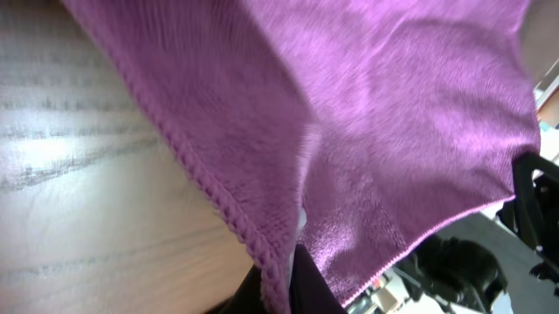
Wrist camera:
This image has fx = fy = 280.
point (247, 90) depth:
12 centimetres
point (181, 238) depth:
17 centimetres
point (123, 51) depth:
9 centimetres
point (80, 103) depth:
9 centimetres
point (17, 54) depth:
8 centimetres
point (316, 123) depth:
15 centimetres
